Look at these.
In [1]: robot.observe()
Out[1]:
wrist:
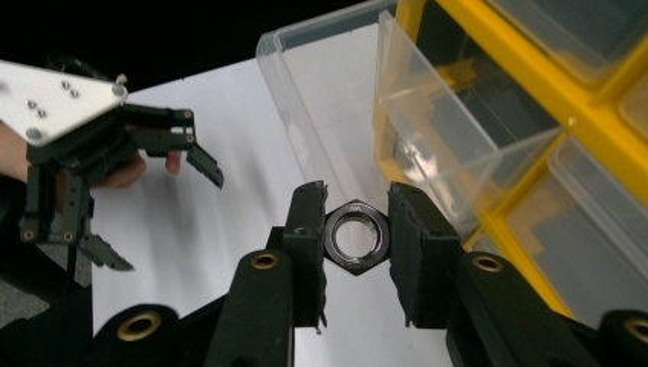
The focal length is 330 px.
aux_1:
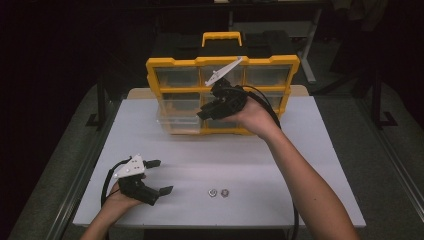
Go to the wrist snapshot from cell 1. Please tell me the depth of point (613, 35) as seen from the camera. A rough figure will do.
11 cm.

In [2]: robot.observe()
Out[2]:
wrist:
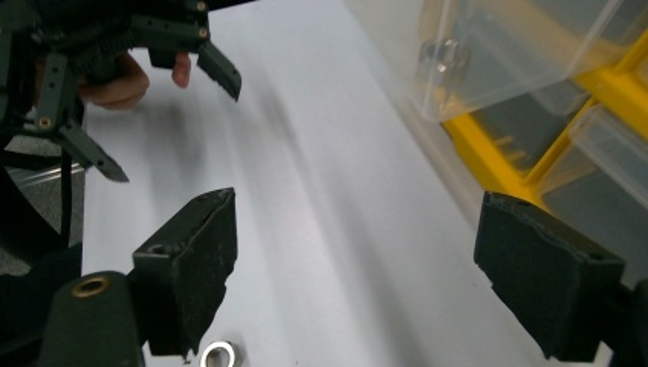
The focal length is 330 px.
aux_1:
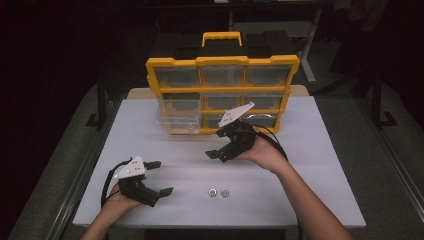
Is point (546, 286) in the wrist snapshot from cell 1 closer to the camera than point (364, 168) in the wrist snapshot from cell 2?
Yes.

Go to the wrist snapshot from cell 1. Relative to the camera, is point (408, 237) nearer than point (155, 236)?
Yes.

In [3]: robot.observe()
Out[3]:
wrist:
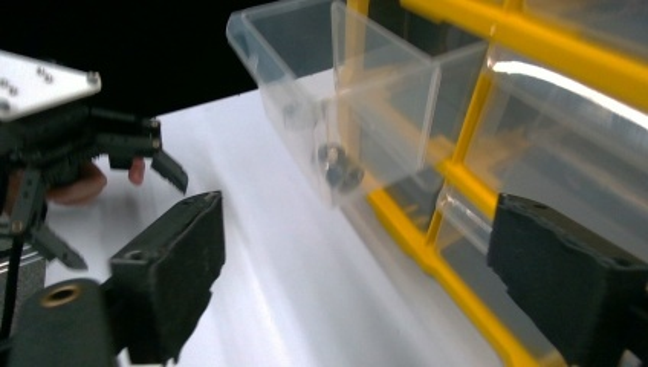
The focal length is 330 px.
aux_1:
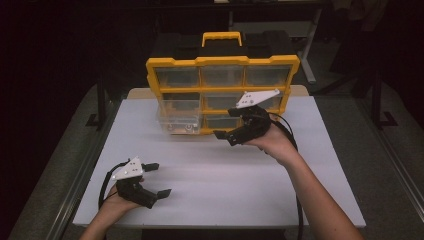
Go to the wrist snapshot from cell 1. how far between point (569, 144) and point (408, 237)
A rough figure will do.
10 cm.

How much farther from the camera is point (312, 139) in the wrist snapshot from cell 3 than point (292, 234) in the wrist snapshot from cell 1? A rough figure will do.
9 cm.

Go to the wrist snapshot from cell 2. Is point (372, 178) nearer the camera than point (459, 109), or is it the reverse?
Point (459, 109).

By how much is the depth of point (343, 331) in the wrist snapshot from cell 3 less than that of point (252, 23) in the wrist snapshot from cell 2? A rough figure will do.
13 cm.

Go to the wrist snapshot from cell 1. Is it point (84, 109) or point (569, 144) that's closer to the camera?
Point (569, 144).

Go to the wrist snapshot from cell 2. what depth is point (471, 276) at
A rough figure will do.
23 cm.

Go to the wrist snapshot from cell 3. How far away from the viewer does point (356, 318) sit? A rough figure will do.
28 cm.

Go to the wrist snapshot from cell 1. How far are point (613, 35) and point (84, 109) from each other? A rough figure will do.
27 cm.

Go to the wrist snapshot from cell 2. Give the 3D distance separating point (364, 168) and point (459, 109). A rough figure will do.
14 cm.

